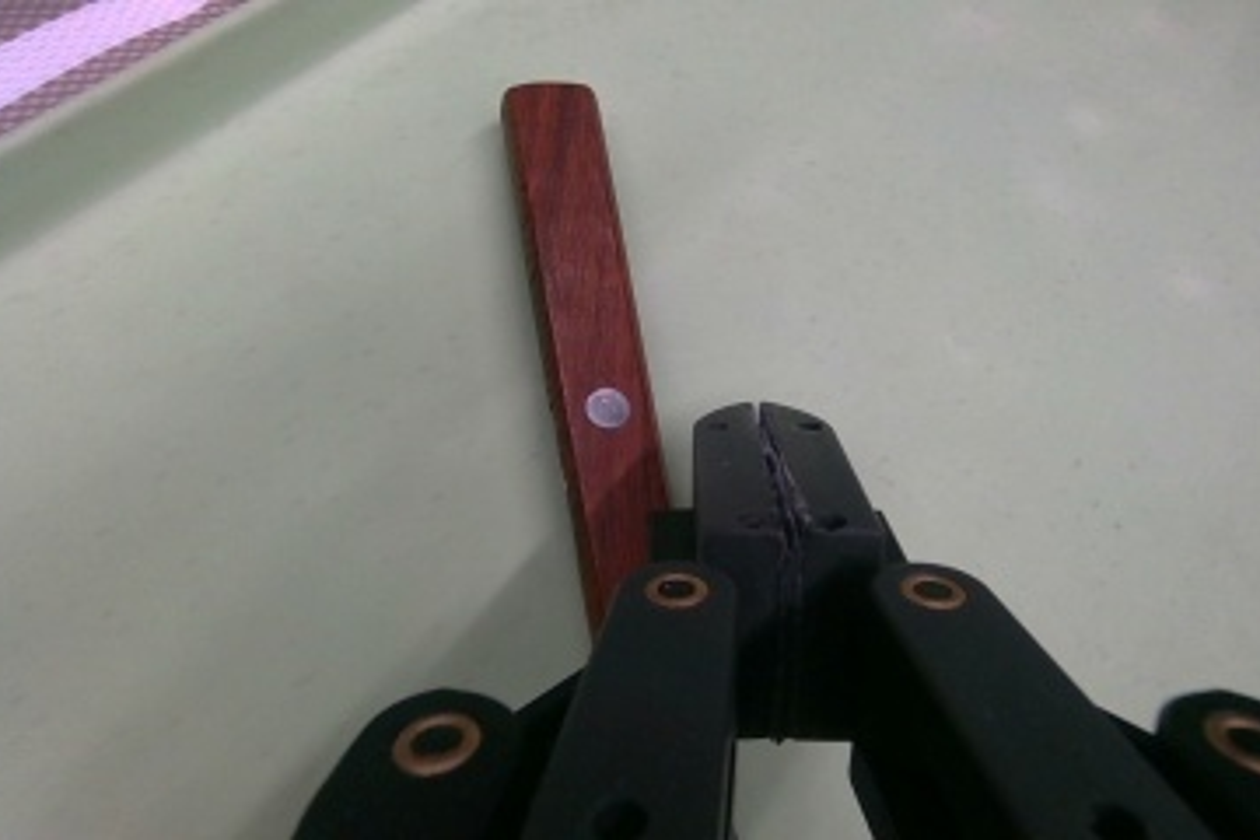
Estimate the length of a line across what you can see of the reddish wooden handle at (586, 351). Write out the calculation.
Physical span ~ 1.5 cm
Opposite edges: (543, 359), (640, 343)
Apparent span = sqrt((640 - 543)**2 + (359 - 343)**2) = 98 px
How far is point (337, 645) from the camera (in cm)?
9.8
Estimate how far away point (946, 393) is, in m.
0.13
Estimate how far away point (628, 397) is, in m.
0.10
